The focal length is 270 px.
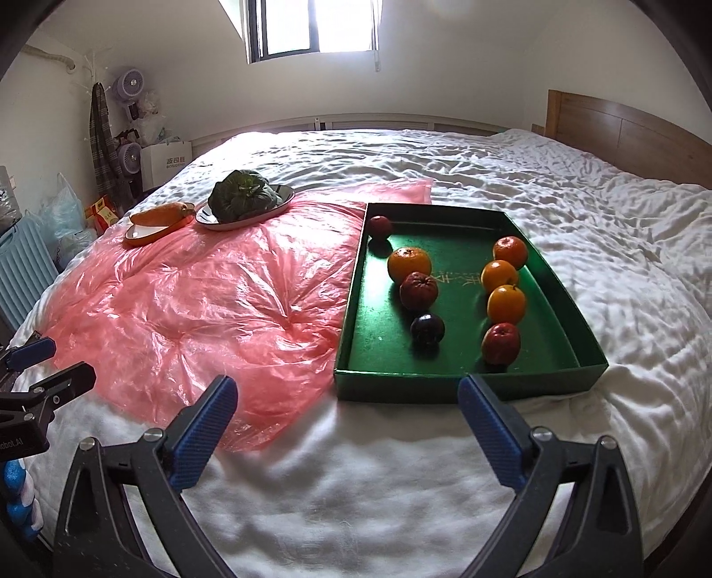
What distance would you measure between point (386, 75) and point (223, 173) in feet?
5.079

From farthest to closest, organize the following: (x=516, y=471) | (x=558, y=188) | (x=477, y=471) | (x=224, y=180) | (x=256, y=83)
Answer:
(x=256, y=83) > (x=558, y=188) > (x=224, y=180) > (x=477, y=471) > (x=516, y=471)

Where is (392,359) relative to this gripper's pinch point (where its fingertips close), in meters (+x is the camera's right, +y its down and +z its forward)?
(0.033, 0.011, 0.079)

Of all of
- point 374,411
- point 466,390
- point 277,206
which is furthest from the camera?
point 277,206

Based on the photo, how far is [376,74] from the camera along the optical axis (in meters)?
1.456

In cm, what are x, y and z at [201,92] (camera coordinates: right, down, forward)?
(-115.5, -162.4, 146.3)

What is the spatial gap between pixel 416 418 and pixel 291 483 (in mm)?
89

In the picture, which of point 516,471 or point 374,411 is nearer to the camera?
point 516,471

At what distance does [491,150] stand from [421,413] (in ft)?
3.928

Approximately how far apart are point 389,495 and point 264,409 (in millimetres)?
94

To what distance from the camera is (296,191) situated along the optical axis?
0.519 meters

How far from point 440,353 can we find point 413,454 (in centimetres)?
9.1

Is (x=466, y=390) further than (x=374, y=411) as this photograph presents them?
No

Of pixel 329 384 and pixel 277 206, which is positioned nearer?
pixel 329 384

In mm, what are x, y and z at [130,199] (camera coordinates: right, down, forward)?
(-1641, -747, 1482)

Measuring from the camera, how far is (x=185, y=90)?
142.3 cm

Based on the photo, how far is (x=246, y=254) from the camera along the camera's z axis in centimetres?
31.7

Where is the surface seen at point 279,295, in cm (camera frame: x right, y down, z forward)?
(-6.7, -0.3, 26.5)

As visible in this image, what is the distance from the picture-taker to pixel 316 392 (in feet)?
0.563

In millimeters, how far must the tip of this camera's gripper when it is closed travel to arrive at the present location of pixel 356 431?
55

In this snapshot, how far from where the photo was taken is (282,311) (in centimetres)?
25.0

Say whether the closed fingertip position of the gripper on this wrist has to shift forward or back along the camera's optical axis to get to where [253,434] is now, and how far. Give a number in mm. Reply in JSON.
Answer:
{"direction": "forward", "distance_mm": 22}

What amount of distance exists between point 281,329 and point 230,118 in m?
2.179

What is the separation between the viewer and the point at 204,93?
58.03 inches

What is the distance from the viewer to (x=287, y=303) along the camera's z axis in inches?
10.07

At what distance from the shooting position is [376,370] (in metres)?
0.201

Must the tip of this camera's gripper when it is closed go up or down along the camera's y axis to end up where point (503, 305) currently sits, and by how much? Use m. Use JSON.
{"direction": "up", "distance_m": 0.031}
